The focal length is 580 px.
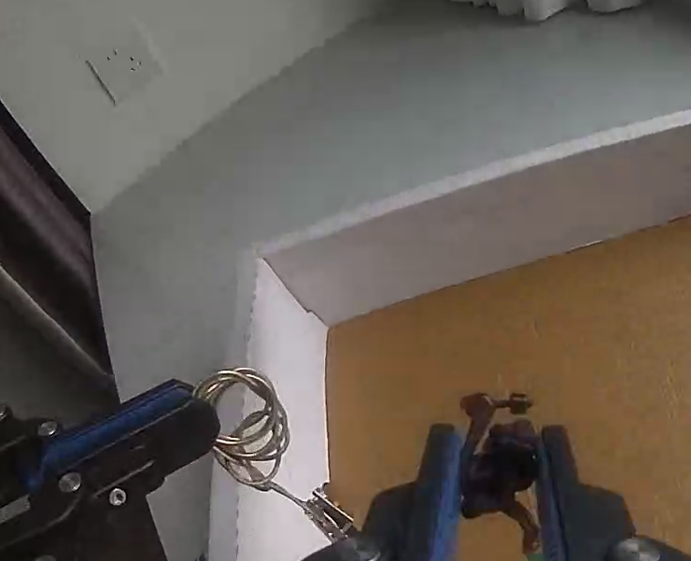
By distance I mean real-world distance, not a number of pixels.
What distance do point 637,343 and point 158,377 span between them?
43.3 cm

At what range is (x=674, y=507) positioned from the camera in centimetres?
26.5

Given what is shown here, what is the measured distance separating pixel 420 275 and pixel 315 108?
0.389 m

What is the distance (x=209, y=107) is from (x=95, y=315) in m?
0.355

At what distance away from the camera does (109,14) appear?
2.341 ft

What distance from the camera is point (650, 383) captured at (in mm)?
317

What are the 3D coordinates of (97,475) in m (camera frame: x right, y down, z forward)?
(-0.069, 0.050, 0.137)

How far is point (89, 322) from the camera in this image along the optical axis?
0.770 meters

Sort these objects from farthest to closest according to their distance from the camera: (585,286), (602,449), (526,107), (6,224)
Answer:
1. (6,224)
2. (526,107)
3. (585,286)
4. (602,449)

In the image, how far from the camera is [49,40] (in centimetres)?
69.3

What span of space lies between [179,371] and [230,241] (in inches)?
6.29

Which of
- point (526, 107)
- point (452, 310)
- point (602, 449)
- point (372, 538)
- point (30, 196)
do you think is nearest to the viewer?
point (372, 538)

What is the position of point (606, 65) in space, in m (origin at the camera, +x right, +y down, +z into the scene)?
(0.271, -0.237, 0.542)

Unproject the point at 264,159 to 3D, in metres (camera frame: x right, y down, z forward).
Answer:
(-0.105, -0.150, 0.708)

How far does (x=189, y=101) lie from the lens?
0.842 metres

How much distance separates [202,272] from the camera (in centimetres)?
61.5

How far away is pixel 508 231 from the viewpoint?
39.3 cm

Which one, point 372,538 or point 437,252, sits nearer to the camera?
point 372,538

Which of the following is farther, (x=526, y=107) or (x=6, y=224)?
(x=6, y=224)

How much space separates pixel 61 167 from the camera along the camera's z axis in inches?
31.71

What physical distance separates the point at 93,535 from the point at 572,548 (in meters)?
0.109

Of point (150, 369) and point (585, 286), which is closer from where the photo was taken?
point (585, 286)

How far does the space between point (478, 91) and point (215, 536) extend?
51.9cm
